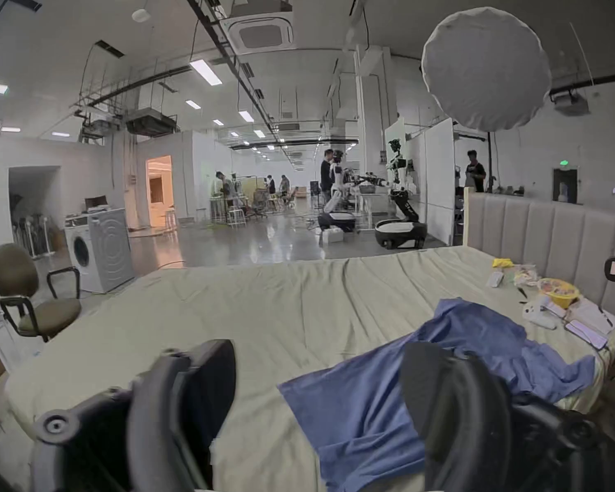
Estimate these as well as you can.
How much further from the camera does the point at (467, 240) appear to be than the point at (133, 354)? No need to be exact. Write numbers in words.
Seven hundred seventy millimetres

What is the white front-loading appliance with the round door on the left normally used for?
It is normally used for washing clothes.

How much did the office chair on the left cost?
The photo can't tell us what the chair cost.

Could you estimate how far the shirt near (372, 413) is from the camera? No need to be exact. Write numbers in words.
Three hundred thirty-seven millimetres

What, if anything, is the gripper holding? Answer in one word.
Nothing

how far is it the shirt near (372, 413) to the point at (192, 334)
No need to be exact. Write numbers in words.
Five hundred thirty millimetres

